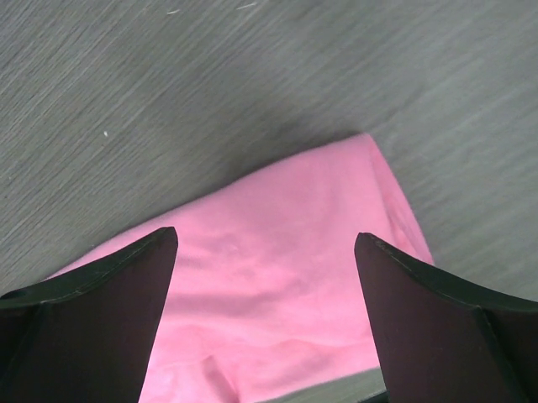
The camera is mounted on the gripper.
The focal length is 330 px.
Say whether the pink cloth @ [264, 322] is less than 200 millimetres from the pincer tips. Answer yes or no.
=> yes
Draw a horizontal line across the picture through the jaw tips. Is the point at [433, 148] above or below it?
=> above
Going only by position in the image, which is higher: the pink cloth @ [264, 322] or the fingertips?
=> the fingertips
